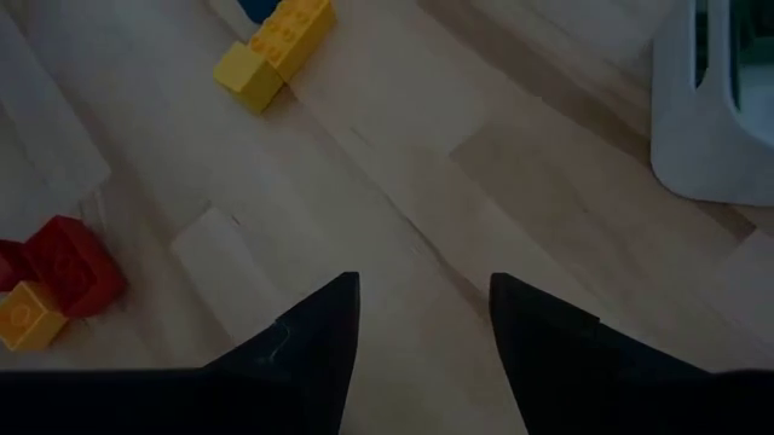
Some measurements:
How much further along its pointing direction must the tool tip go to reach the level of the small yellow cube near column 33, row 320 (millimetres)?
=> 111 mm from the fingertips.
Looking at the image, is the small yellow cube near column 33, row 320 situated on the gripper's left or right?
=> It's left for the small yellow cube near column 33, row 320.
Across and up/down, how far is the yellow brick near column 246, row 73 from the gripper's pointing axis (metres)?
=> Aligning the claw with the yellow brick near column 246, row 73 in the gripper's frame takes 0.106 m to the left and 0.056 m up.
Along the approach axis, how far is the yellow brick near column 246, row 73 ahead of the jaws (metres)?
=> About 0.178 m along the axis.
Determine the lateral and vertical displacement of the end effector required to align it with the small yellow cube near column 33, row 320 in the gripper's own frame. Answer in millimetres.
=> Move 237 mm to the left and 90 mm down.
